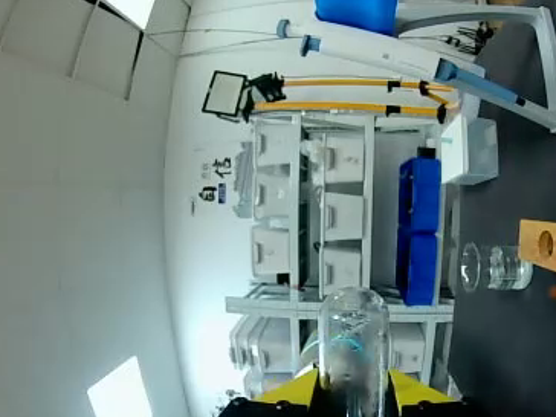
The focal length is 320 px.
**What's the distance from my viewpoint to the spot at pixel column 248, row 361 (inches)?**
Roughly 77.3 inches from the viewpoint.

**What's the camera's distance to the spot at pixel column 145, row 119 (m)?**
Around 2.420 metres.

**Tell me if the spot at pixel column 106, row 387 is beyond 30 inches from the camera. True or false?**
true

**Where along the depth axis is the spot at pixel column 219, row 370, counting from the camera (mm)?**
Somewhere near 2624 millimetres.

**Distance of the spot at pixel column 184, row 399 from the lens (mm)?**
It's about 2723 millimetres away.

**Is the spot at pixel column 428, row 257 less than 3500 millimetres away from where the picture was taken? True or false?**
true

